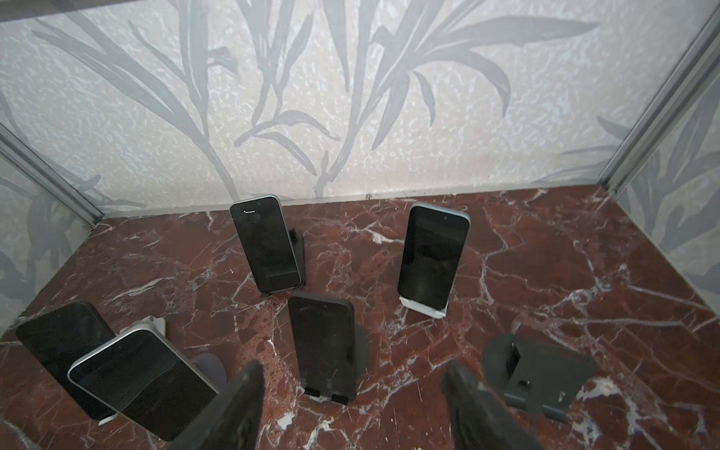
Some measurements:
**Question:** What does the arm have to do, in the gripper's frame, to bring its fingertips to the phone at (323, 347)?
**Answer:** 2.8 cm left, then 14.9 cm down, then 13.2 cm forward

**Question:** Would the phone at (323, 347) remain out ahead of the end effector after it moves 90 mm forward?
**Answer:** yes

